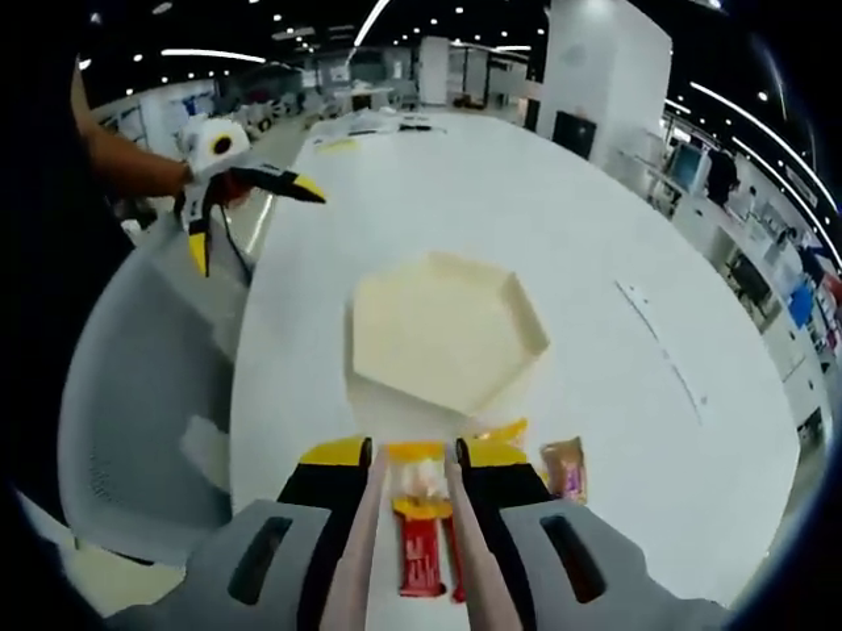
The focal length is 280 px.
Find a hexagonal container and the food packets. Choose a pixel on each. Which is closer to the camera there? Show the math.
Hexagonal container: at (445, 329), depth ≈ 31.4 cm
Food packets: at (424, 518), depth ≈ 17.6 cm
Compare the depths: 17.6 < 31.4
Answer: food packets
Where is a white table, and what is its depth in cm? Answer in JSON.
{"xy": [592, 237], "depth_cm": 48.1}
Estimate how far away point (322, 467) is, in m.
0.079
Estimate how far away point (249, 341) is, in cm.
30.2
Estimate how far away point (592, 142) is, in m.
1.895
